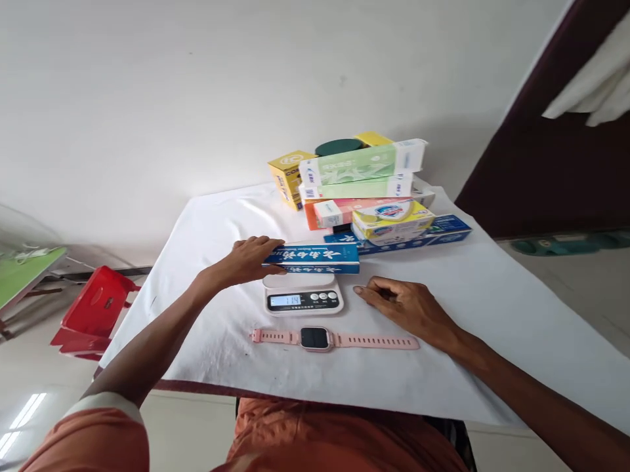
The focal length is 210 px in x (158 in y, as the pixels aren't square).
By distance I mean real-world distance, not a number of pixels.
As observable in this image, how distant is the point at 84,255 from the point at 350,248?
5.108 feet

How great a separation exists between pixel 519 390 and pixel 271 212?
53.3cm

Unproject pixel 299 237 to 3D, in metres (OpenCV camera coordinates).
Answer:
(-0.040, 0.006, 0.509)

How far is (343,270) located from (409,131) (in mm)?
614

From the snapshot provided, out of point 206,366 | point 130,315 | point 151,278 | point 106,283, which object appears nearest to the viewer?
point 206,366

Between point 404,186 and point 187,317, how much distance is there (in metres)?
0.417

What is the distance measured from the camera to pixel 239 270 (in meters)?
0.290

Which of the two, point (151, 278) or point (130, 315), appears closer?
point (130, 315)

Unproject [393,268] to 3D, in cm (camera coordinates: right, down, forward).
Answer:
(12.6, 7.6, 41.7)

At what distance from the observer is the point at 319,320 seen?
1.180 feet

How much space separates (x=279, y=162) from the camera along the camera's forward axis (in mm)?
501

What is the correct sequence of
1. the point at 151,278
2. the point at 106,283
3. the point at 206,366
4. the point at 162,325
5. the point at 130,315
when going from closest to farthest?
the point at 162,325 → the point at 206,366 → the point at 130,315 → the point at 151,278 → the point at 106,283

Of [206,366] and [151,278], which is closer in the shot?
[206,366]

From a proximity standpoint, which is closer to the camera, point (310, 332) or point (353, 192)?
point (310, 332)

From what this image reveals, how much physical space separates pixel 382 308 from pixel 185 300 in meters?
0.269

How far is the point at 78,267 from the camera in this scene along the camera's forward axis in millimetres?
997

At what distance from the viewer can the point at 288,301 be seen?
1.226ft

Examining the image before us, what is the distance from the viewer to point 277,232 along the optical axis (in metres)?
0.523

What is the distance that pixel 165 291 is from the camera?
418 millimetres

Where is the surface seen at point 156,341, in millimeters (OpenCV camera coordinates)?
(-195, 176, 223)

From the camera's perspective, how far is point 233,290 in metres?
0.405

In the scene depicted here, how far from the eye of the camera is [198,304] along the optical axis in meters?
0.252

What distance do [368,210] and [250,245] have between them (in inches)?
8.46
